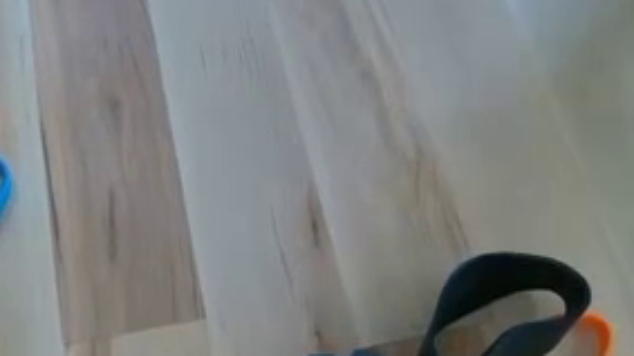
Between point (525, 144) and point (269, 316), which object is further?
point (525, 144)

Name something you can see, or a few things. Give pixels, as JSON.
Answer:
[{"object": "black band", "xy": [507, 314]}]

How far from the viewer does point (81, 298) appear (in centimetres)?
21.8

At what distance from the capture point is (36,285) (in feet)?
0.717

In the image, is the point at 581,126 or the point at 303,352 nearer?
the point at 303,352

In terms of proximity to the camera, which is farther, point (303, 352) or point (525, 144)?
point (525, 144)

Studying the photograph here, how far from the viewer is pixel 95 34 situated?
26.8 cm

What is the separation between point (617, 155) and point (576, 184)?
20 millimetres

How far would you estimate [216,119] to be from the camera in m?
0.254

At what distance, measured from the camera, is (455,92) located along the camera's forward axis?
269 millimetres

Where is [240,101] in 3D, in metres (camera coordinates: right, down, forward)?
(-0.027, -0.026, 0.259)

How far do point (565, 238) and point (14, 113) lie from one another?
0.191m

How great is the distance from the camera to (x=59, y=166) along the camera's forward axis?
240 mm

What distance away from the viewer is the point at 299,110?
0.851ft

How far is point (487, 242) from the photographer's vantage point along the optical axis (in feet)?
0.788

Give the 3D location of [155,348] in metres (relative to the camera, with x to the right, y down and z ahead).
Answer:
(-0.049, 0.051, 0.212)

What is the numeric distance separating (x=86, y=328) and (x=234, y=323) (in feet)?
0.147

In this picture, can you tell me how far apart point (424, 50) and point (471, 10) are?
0.092ft
